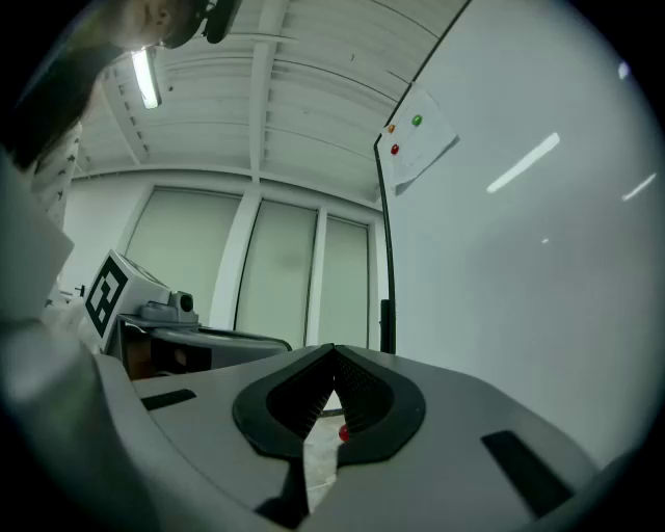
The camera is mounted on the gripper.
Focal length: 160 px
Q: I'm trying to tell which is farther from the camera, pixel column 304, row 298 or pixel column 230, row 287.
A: Pixel column 304, row 298.
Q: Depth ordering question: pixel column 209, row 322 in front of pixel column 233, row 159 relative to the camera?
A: Yes.
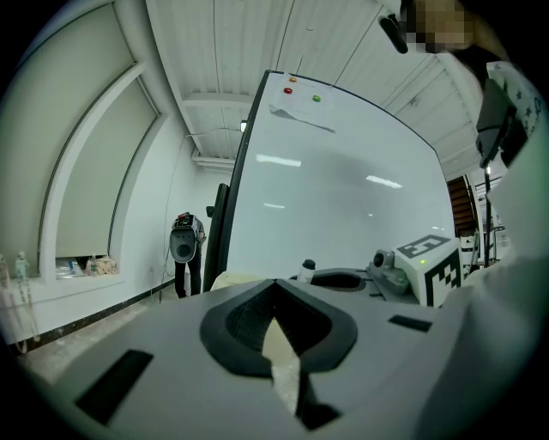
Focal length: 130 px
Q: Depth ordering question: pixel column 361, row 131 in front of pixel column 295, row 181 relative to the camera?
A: No.
